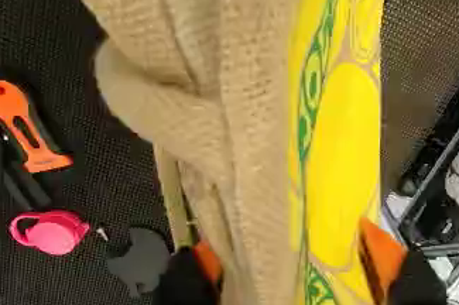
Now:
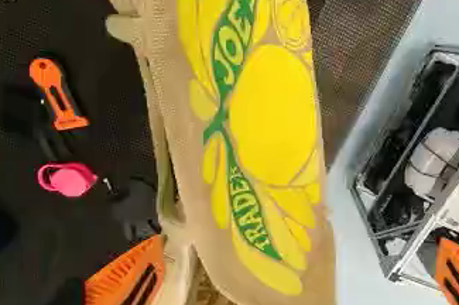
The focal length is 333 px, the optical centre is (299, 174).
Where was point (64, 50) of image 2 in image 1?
[25, 63]
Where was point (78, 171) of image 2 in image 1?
[62, 223]
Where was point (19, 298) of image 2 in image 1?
out of view
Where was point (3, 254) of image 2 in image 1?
out of view
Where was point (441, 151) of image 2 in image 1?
out of view
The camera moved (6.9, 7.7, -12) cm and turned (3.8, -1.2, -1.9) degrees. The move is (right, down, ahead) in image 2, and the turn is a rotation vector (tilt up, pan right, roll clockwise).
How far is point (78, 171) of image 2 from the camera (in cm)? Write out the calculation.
In image 1: (62, 223)
Lens distortion: small
With the camera's turn undone = (62, 223) rotated by (-3.8, 1.2, 1.9) degrees = (68, 237)
Parallax in y = 237 - 171 = 66 px
Pixels from centre = 237 - 174 = 63 px
Depth = (focal length * move down - pixels from centre * move ahead) / parallax = (333 * 7.7 - 63 * (-12)) / 66 = (2564.1 - (-756)) / 66 = 3320.1 / 66 = 50.3 cm
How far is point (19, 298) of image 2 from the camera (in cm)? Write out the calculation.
In image 1: out of view, so can't triangulate
Estimated depth: about 60.2 cm
